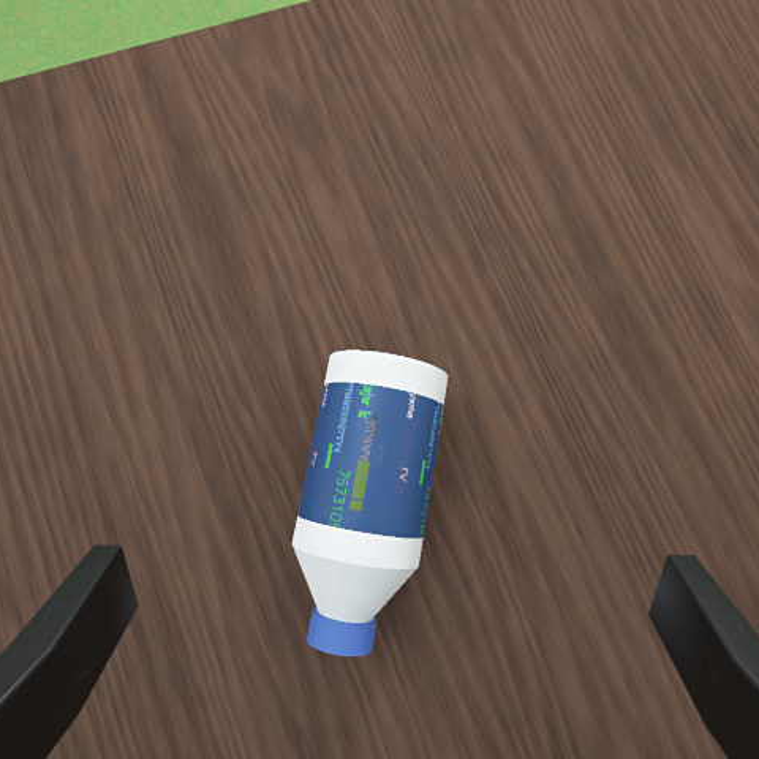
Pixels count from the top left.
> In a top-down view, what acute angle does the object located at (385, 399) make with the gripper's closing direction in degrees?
approx. 81°
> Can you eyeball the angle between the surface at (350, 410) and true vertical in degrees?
approx. 61°
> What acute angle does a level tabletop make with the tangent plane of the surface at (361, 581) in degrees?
approx. 34°
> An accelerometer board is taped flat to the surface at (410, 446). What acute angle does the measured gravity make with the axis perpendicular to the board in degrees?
approx. 29°
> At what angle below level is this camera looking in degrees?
approx. 79°
